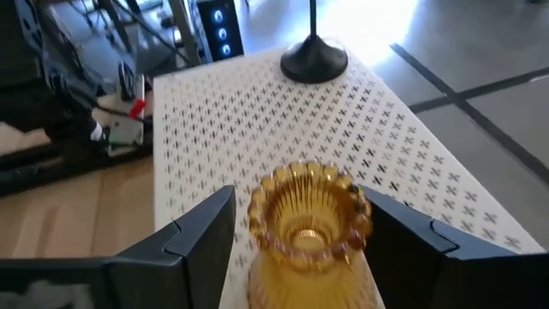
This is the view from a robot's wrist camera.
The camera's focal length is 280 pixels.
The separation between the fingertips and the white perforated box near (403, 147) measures 131 mm.
